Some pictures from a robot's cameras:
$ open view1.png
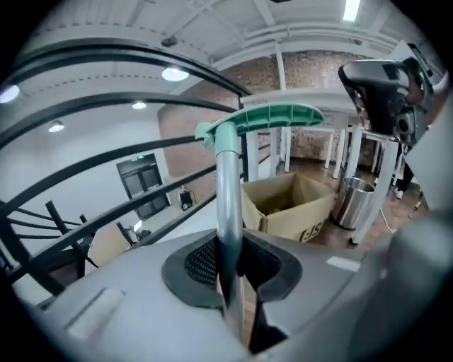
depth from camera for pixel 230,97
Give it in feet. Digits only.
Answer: 7.9
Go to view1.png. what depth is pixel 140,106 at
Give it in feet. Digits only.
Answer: 9.4
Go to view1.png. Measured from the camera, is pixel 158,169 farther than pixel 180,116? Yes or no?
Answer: Yes.
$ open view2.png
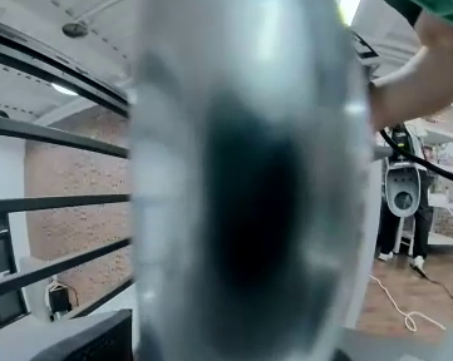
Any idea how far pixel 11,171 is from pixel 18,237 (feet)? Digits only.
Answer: 6.4
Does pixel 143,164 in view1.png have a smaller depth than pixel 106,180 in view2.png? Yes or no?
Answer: No.
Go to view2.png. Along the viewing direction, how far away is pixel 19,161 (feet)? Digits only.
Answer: 11.4
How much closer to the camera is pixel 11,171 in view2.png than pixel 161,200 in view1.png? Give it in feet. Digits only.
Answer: 8.0
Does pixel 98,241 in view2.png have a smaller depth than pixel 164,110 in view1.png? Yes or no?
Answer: Yes.
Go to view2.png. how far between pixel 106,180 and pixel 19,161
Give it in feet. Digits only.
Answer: 11.5
